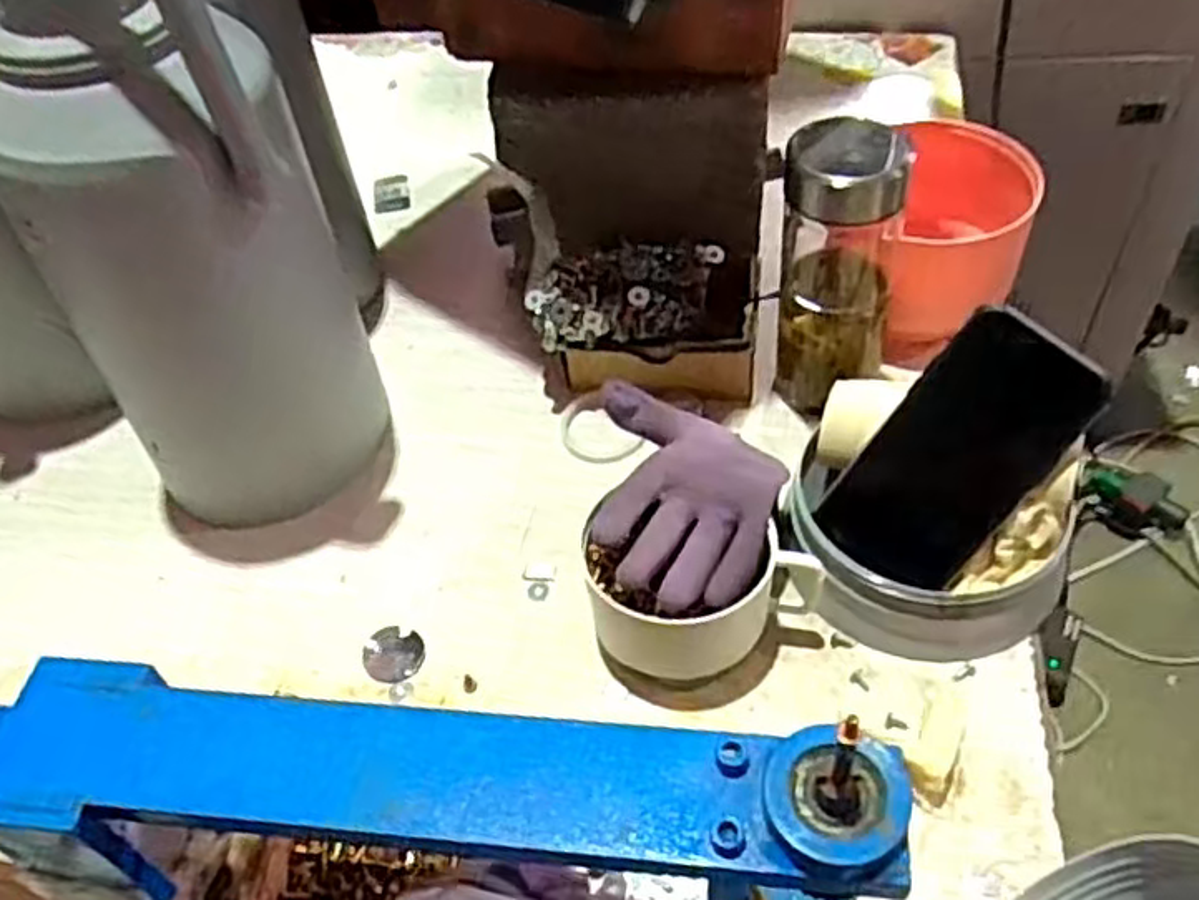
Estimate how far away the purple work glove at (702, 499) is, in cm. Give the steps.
Opposite edges: (665, 402), (667, 614)
Real size ~ 12.1 cm
Apparent size = sqrt((667 - 665)**2 + (614 - 402)**2) = 212 px
Focal length ~ 1000 px
Distance = focal length * real size / apparent size = 1000 * 12.1 / 212 = 57.1 cm
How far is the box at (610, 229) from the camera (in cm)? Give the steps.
Opposite edges: (568, 70), (568, 400)
Real size ~ 23.1 cm
Apparent size = 400 - 70 = 330 px
Distance = focal length * real size / apparent size = 1000 * 23.1 / 330 = 70.0 cm
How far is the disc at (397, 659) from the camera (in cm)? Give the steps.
Opposite edges: (361, 655), (425, 655)
Real size ~ 3.9 cm
Apparent size = 425 - 361 = 64 px
Distance = focal length * real size / apparent size = 1000 * 3.9 / 64 = 60.9 cm
